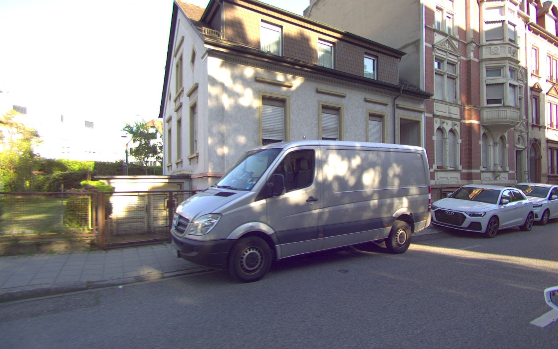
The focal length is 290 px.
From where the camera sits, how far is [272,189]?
178 inches

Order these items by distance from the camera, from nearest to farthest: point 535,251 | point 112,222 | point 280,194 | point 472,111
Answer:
point 280,194 → point 535,251 → point 112,222 → point 472,111

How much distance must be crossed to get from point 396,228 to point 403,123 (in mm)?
11544

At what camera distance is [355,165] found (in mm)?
5654

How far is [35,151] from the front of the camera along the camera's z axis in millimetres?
12681

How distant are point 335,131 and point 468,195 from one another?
18.2 feet

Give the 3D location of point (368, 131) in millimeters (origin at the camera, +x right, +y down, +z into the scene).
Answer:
(4212, -2090, 13723)

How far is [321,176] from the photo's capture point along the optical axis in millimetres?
5164

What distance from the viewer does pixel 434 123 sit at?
1622 centimetres

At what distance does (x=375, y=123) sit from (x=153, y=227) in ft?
36.0

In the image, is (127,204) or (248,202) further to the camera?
(127,204)

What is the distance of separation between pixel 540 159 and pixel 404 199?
25.6 m

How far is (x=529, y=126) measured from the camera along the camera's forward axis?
2254cm

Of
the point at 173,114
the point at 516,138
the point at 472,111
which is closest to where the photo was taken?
the point at 173,114

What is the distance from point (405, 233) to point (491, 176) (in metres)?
16.7

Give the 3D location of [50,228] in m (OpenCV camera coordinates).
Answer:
(-5.19, 1.12, 6.43)

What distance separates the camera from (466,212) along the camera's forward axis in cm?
827

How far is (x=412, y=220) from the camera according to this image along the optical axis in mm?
6492

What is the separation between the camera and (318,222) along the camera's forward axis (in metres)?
5.10

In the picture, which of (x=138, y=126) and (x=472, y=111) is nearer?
(x=472, y=111)

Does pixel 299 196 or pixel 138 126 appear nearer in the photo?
pixel 299 196

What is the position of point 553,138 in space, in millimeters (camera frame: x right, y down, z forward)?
(23416, -3118, 24571)

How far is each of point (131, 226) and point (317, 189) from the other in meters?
8.81
